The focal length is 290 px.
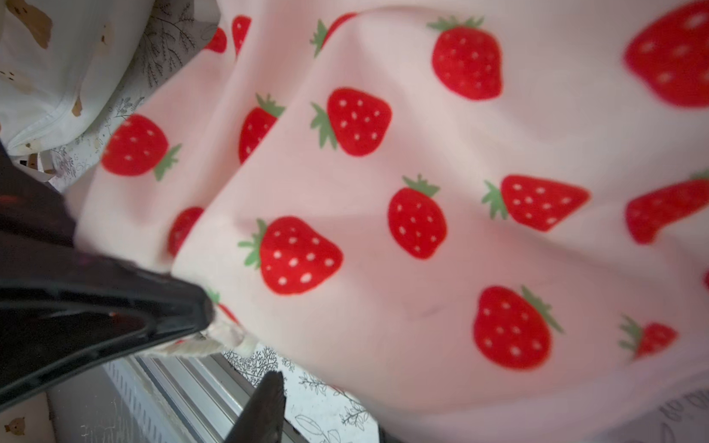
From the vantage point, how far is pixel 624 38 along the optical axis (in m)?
0.073

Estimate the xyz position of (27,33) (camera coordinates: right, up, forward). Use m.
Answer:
(-0.251, 0.135, 0.201)

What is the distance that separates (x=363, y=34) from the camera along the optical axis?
0.090 m

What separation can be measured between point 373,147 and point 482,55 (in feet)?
0.120

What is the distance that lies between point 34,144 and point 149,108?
0.362 m

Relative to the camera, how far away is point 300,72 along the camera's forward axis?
98 mm

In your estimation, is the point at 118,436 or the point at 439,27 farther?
the point at 118,436

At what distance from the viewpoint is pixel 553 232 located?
90 mm

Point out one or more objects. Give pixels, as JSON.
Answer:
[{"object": "strawberry fabric", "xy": [367, 241]}]

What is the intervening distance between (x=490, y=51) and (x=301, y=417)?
0.198 meters

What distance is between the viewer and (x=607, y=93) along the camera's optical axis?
0.251 ft

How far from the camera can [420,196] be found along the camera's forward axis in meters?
0.091

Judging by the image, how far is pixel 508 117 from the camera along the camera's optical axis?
0.085m

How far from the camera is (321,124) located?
90mm

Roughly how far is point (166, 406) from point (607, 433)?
31.0 cm

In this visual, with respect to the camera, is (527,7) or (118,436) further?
(118,436)

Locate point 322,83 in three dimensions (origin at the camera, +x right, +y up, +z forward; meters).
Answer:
(-0.010, 0.040, 0.090)
